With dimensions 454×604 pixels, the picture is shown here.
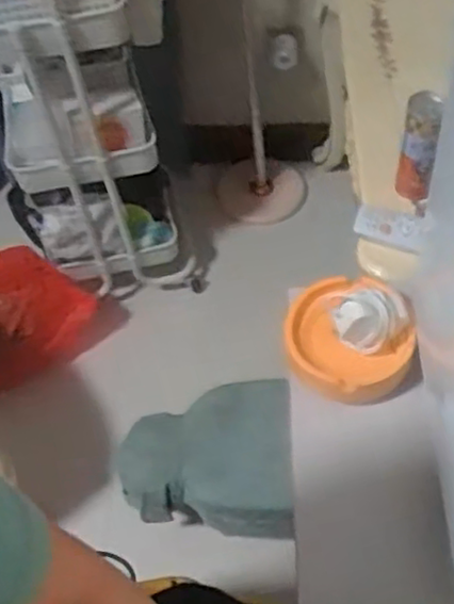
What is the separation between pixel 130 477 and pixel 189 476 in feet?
0.338

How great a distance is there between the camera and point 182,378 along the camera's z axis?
69.16 inches

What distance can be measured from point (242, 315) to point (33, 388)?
0.487m

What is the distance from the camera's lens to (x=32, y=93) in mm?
1311

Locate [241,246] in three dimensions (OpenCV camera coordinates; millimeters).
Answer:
(39, -127, 1710)

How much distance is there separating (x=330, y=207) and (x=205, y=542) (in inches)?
33.47

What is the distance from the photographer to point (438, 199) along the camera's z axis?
2.734 feet

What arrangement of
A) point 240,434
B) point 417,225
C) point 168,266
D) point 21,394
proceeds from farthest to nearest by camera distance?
point 168,266
point 21,394
point 240,434
point 417,225

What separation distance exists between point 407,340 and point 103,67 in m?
0.855

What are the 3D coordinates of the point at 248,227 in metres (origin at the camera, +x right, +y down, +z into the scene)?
(0.058, -0.176, 1.751)

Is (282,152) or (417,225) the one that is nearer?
(417,225)

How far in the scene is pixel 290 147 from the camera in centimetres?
181.5

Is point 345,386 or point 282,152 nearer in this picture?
point 345,386

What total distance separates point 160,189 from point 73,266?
33.3 cm

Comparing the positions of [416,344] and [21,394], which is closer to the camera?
[416,344]

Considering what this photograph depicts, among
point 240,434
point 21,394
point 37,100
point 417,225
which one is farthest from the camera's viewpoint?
point 21,394

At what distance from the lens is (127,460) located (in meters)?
1.221

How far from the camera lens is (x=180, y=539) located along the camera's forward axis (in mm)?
1358

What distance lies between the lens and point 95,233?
147.5 cm

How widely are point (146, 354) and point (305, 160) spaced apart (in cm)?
62.4

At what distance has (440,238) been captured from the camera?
33.30 inches

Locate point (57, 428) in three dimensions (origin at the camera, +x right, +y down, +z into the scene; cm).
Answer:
(-33.1, 25.5, 147.0)

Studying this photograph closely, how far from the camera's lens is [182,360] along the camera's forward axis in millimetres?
1742
